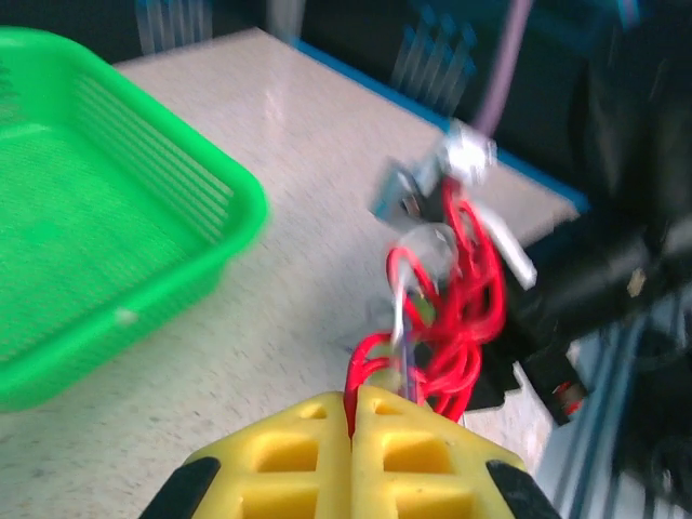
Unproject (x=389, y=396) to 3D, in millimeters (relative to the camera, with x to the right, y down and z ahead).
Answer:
(9, 28, 86)

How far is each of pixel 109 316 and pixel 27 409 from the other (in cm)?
11.8

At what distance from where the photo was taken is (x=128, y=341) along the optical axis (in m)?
0.317

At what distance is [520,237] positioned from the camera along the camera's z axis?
53.7 cm

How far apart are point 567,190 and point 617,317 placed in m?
0.531

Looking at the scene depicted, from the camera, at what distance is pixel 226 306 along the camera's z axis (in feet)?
1.240

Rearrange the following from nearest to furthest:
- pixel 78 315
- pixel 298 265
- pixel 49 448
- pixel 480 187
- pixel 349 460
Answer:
pixel 349 460, pixel 49 448, pixel 78 315, pixel 298 265, pixel 480 187

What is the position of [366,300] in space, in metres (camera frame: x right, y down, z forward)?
(0.020, 0.041, 0.418)

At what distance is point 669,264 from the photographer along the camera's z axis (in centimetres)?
17.5

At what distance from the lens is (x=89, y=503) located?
0.862 feet

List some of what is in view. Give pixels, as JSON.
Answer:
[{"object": "red cable", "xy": [464, 313]}]

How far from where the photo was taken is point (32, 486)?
26.2 centimetres

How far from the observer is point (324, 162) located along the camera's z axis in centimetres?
55.1

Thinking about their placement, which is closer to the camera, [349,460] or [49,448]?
[349,460]

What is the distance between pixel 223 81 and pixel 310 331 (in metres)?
0.445

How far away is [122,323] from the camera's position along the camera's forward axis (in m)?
0.248

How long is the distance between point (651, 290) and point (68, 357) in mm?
294

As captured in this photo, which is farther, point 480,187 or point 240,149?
point 480,187
